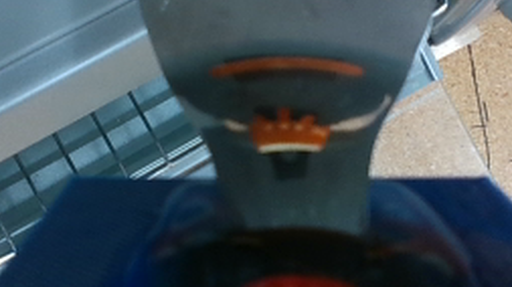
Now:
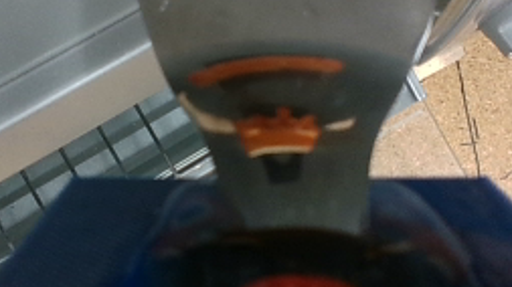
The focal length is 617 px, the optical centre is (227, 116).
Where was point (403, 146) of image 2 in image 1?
[415, 128]
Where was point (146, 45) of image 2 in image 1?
out of view
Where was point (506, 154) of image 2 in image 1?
out of view
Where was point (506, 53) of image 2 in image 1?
out of view
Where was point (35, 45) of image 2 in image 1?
out of view
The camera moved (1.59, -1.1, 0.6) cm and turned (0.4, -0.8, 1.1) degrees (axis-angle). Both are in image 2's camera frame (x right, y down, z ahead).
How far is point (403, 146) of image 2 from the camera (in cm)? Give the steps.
In image 1: (415, 128)
Lens distortion: small
Corrected for the turn = (415, 128) rotated by (-0.4, 0.8, -1.1) degrees = (425, 129)
Shift in x = 425 − 403 = 22 px
Pixels from centre = 425 − 227 = 198 px
Depth = (focal length × move right − pixels from centre × move ahead) ÷ shift = (617 × 1.59 − 198 × 0.6) ÷ 22 = (981.03 − 118.8) ÷ 22 = 862.23 ÷ 22 = 39.2 cm
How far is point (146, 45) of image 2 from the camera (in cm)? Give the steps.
In image 1: out of view, so can't triangulate
Estimated depth ≈ 15.2 cm
